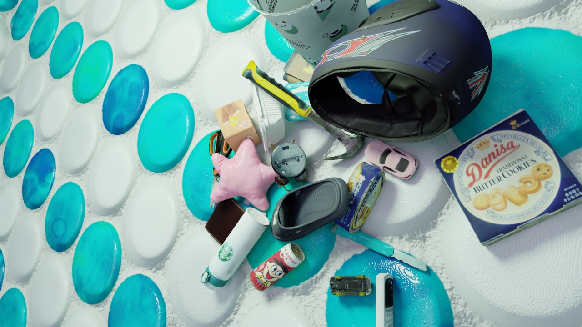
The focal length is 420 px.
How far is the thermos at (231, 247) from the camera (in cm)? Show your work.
Edges: (261, 211), (210, 284)
True size parallel to the image plane ≈ 21.9 cm
Size in the image = √((261 − 210)² + (284 − 211)²) = 89 px
Distance = focal length × true size / size in the image = 420 × 21.9 / 89 = 103.3 cm
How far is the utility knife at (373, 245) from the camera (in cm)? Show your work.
Edges: (333, 226), (427, 268)
True size parallel to the image plane ≈ 21.2 cm
Size in the image = √((427 − 333)² + (268 − 226)²) = 103 px
Distance = focal length × true size / size in the image = 420 × 21.2 / 103 = 86.4 cm
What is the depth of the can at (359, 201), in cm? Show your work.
Edges: (374, 166), (343, 227)
True size parallel to the image plane ≈ 14.5 cm
Size in the image = √((374 − 343)² + (227 − 166)²) = 68 px
Distance = focal length × true size / size in the image = 420 × 14.5 / 68 = 89.6 cm
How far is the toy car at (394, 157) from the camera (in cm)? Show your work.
Edges: (366, 147), (415, 171)
True size parallel to the image plane ≈ 11.5 cm
Size in the image = √((415 − 366)² + (171 − 147)²) = 55 px
Distance = focal length × true size / size in the image = 420 × 11.5 / 55 = 87.8 cm
